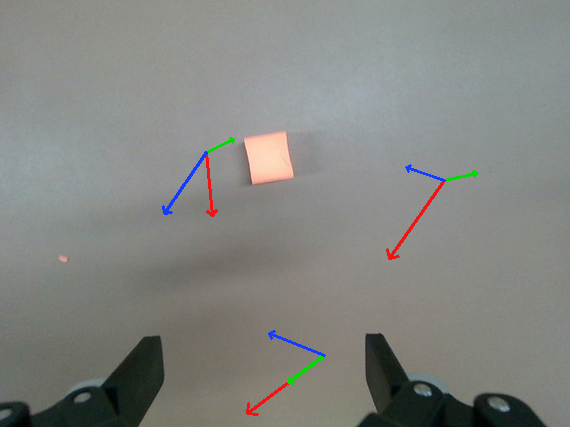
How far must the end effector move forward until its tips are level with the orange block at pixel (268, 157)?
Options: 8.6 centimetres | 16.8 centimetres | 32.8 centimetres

32.8 centimetres

